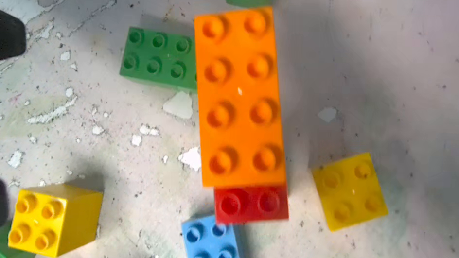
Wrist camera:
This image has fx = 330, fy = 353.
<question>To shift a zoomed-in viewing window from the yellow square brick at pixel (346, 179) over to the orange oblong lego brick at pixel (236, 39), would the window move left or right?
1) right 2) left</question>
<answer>2</answer>
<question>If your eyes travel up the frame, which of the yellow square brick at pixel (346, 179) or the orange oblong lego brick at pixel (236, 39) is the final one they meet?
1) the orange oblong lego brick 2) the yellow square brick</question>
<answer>1</answer>
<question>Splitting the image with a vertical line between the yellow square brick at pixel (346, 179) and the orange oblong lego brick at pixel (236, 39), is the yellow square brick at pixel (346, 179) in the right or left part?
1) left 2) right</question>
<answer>2</answer>
